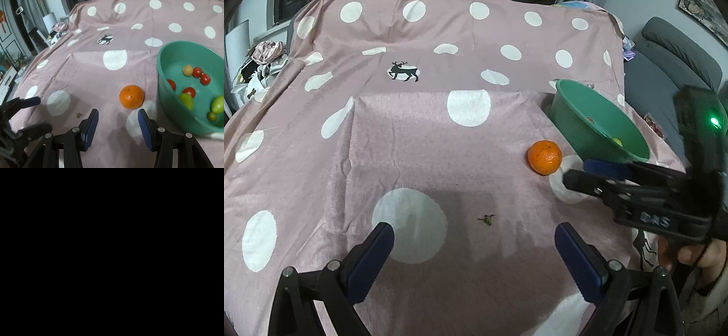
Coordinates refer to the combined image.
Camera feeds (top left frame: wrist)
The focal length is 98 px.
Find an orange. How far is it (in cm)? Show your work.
Position in the image: (131, 96)
Endpoints: (119, 97), (144, 97)
Span in the image = 144 − 119 = 25 px
Actual span ≈ 4.4 cm
Depth = focal length × actual span ÷ span in the image = 98 × 4.4 ÷ 25 = 17.2 cm
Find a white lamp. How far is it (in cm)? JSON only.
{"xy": [50, 19], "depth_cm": 73.5}
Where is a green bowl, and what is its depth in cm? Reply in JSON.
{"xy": [197, 124], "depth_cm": 7.7}
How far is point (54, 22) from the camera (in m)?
0.81
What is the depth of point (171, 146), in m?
0.05
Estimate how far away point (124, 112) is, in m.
0.18
